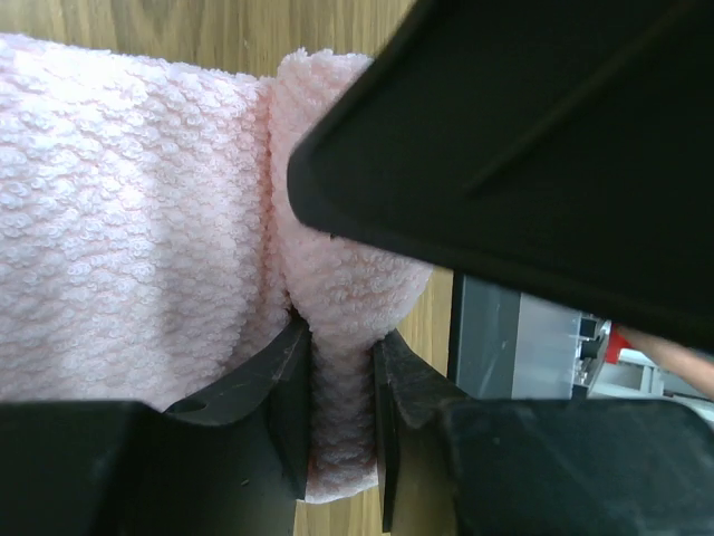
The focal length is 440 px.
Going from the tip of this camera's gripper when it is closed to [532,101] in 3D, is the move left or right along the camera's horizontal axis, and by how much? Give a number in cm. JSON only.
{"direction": "right", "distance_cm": 2.7}

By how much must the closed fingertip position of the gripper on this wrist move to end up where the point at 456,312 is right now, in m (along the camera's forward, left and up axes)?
(0.132, -0.068, -0.008)

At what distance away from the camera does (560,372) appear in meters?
0.616

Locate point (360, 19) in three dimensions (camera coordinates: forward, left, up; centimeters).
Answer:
(16.0, 0.0, 9.4)

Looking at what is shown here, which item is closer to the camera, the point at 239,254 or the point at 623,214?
the point at 623,214

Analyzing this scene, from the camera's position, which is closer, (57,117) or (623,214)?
(623,214)

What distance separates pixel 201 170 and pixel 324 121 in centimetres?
4.9

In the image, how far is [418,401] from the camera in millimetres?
77

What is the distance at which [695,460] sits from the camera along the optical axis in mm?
31

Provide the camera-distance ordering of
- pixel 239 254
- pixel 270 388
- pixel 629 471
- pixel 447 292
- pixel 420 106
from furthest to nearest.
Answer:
pixel 447 292 > pixel 239 254 > pixel 270 388 > pixel 420 106 > pixel 629 471

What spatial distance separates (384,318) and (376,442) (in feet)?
0.120

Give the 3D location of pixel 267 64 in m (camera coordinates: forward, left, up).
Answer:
(0.127, 0.027, 0.061)

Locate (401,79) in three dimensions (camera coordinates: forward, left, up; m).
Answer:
(0.064, -0.006, 0.029)

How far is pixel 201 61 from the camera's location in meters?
0.109

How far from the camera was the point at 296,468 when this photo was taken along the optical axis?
10.9 cm

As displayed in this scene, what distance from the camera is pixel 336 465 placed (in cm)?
13.0

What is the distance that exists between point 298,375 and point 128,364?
0.040 m

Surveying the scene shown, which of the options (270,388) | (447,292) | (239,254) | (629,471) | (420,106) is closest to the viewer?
(629,471)

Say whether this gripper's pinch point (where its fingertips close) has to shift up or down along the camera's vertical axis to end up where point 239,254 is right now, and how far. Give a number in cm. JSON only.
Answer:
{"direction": "up", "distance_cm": 2.2}

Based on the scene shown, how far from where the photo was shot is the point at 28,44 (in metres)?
0.080

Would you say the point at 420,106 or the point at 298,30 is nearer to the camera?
the point at 420,106

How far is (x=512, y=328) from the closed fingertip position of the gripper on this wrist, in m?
0.270

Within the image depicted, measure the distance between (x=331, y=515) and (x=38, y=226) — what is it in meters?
0.160

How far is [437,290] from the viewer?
0.247m

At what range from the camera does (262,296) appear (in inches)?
5.12

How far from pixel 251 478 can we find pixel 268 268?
71 mm

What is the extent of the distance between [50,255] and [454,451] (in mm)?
88
